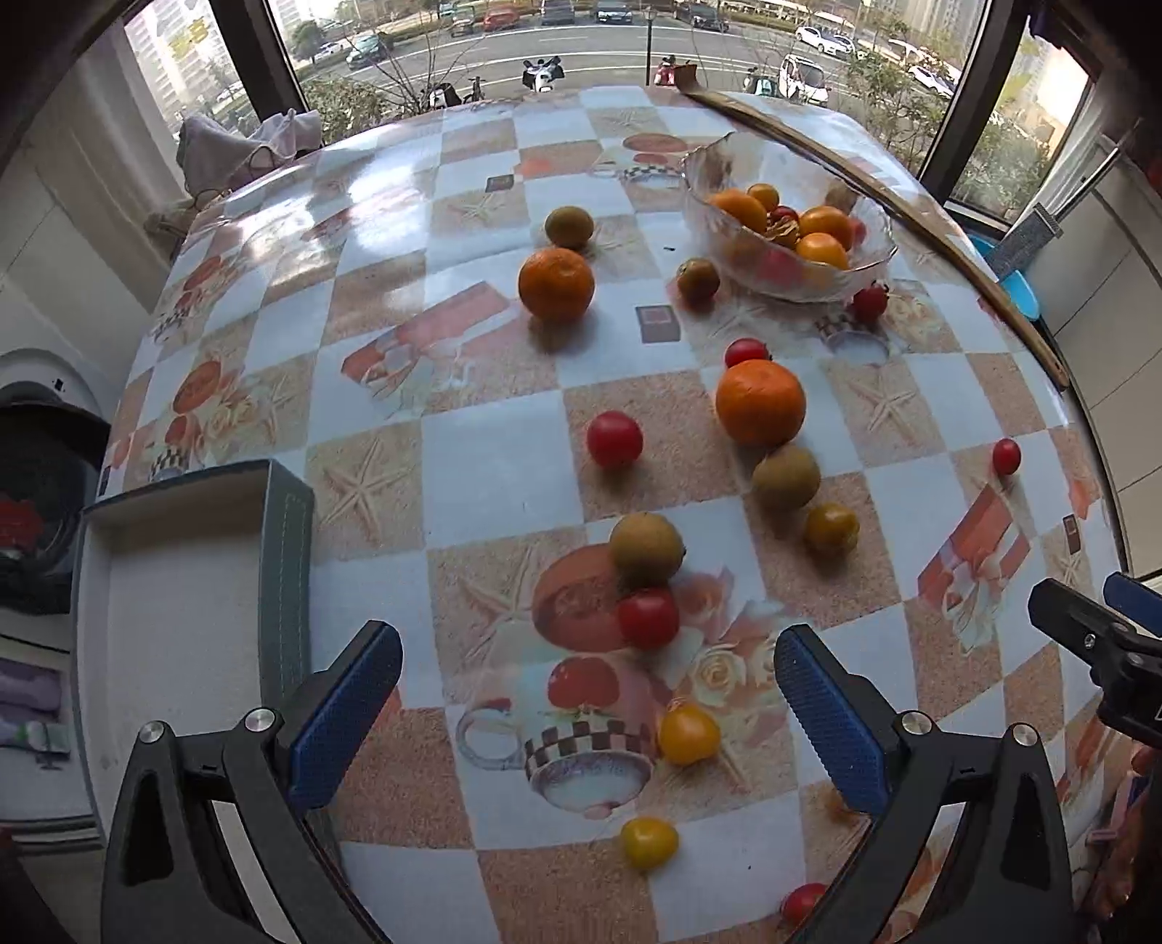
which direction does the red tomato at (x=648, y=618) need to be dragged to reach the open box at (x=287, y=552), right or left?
Left

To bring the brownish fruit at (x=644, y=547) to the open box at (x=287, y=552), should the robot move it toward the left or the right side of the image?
Left

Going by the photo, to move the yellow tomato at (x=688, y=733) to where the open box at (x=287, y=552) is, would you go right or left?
Left

